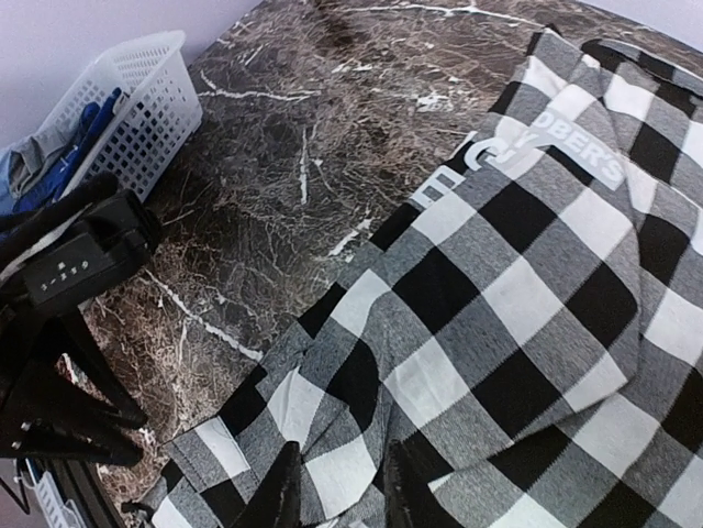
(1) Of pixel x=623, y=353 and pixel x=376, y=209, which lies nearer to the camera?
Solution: pixel x=623, y=353
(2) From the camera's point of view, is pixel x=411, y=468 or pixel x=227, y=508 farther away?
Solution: pixel x=227, y=508
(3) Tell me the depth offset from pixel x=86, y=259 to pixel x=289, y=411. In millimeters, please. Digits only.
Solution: 111
